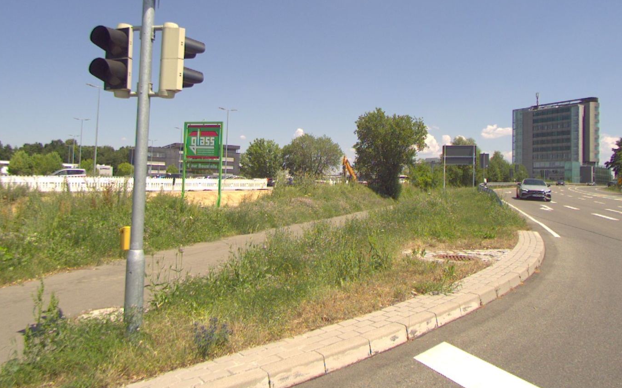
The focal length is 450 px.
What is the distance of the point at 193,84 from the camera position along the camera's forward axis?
4.13 m

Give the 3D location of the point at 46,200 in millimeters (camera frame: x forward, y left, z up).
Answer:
(12171, 7267, -178)

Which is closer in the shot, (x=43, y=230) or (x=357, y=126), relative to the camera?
(x=43, y=230)

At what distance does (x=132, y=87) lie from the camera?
3.93 meters

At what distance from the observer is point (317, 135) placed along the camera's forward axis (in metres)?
77.3

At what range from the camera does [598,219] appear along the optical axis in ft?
53.8

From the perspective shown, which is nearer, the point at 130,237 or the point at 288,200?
the point at 130,237

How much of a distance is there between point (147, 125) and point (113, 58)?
24.2 inches

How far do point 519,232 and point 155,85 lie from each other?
9.06 m

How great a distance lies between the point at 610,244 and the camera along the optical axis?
10.3 meters

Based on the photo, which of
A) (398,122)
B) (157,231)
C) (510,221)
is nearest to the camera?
(157,231)

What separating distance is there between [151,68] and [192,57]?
0.41 m

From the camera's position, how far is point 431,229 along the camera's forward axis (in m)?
10.3

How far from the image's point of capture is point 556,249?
29.5ft

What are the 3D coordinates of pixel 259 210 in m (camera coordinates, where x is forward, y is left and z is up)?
(17.00, 1.93, -0.59)

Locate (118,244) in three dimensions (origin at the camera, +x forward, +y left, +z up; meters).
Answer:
(9.41, 4.05, -1.02)

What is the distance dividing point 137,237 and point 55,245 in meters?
1.96

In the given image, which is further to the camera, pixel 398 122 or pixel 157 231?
pixel 398 122

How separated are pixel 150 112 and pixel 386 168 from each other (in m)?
37.5

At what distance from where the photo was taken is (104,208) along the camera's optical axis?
10903 millimetres

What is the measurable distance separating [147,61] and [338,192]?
88.1ft

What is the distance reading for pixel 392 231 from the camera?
9439 mm

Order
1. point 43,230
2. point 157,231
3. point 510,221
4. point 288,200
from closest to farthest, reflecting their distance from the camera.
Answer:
point 43,230
point 157,231
point 510,221
point 288,200
